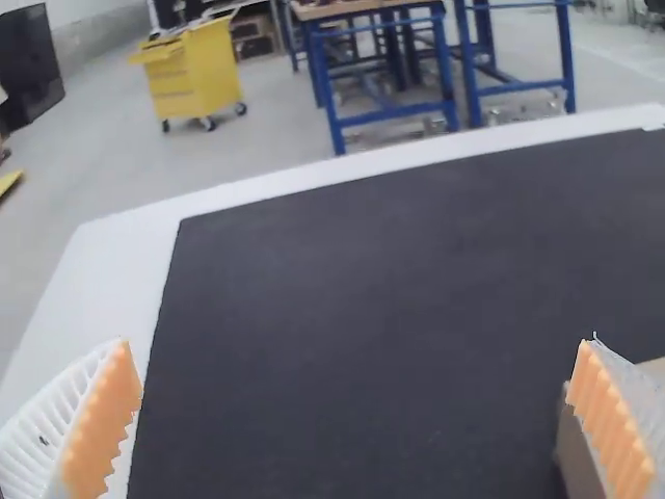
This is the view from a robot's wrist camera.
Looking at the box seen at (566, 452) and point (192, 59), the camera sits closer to the box seen at (566, 452).
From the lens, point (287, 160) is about 3.18 m away.
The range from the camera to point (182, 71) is 3.83 m.
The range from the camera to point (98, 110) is 5.95 m.
